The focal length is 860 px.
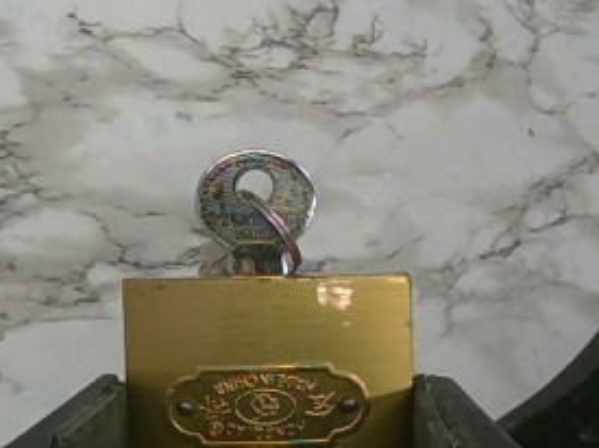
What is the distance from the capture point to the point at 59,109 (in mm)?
381

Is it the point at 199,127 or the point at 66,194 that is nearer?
the point at 66,194

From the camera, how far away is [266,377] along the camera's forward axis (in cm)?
13.4

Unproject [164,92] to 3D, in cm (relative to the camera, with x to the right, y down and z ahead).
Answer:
(-6.3, -6.1, 40.7)

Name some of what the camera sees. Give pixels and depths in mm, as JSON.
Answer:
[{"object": "small silver key", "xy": [255, 209], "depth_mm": 144}, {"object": "rectangular brass padlock", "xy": [269, 388], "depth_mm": 134}]

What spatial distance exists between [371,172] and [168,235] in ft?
0.376

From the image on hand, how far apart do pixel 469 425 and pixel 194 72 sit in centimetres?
33.0

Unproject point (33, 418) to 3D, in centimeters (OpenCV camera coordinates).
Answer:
(-9.9, 7.3, 31.5)

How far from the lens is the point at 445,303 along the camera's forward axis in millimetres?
413

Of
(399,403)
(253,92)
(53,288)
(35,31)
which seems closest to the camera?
(399,403)

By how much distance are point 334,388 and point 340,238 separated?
27.4 centimetres

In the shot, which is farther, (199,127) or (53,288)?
(199,127)

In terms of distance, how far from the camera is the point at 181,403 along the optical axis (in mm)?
135

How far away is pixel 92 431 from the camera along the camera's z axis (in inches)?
4.68

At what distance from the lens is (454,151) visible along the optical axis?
0.463 metres

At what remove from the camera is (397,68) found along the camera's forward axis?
1.561 feet

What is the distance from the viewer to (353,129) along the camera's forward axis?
0.443 meters

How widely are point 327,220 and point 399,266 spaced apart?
0.136 ft
